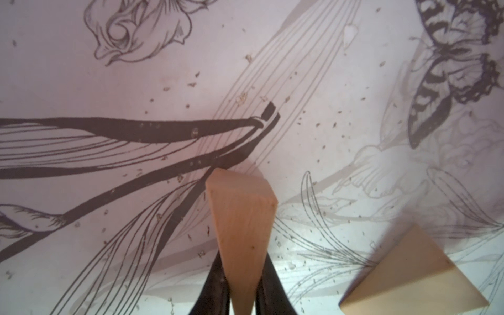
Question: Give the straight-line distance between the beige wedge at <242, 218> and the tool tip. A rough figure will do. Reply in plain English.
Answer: The gap from the gripper tips to the beige wedge at <242, 218> is around 41 millimeters.

